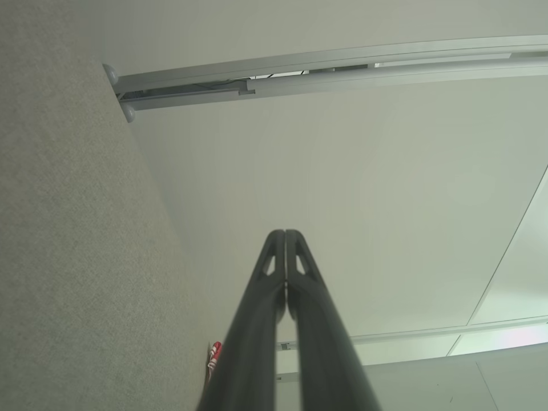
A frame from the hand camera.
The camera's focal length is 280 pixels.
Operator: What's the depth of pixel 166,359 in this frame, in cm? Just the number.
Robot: 34
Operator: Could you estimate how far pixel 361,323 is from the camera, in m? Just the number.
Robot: 1.05
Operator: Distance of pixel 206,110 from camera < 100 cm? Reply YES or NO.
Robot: YES.
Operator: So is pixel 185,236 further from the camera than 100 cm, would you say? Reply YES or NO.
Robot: NO.
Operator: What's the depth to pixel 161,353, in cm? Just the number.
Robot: 33
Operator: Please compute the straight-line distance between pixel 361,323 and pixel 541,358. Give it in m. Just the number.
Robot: 0.79
